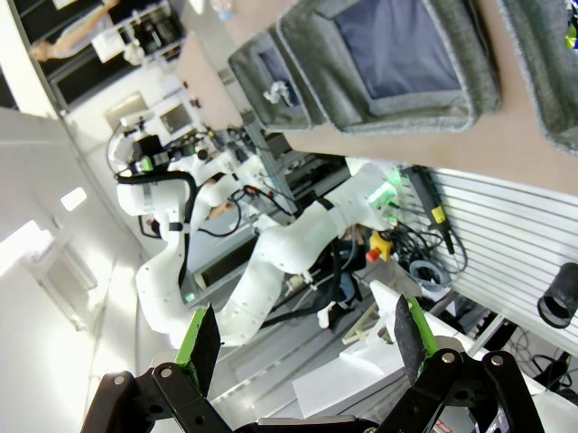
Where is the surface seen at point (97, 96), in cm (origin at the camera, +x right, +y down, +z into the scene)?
(-347.8, -234.7, 501.4)

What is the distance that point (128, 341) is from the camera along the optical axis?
2.964 m

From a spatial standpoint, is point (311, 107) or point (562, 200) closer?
point (562, 200)

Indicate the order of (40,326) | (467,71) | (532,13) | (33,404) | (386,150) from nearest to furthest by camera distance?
(532,13) → (467,71) → (386,150) → (33,404) → (40,326)

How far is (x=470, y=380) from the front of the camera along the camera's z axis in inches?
3.34

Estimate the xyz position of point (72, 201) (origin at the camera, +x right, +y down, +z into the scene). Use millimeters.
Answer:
(-3013, -322, 3950)

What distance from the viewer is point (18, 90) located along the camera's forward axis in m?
3.872

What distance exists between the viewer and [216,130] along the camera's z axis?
2343 mm

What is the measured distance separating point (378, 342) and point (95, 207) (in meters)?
5.085

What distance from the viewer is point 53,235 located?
2.838 m

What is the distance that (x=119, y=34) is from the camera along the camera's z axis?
4049 millimetres

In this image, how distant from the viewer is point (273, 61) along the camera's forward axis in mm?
730

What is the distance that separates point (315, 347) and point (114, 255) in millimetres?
3062

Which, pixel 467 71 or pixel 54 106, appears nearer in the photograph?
pixel 467 71

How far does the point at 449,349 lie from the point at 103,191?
6.641 meters

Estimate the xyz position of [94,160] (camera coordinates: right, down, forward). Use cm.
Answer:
(-361.8, -120.8, 538.4)

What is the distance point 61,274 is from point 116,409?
3.198 metres

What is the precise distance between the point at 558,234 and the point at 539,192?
3.53 inches

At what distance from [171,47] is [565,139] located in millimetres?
5597

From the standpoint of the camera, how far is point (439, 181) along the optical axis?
71.1cm

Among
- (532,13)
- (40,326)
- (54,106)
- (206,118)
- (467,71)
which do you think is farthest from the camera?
(54,106)

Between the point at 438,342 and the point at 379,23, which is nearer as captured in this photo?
the point at 438,342

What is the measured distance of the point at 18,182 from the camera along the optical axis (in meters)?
2.576
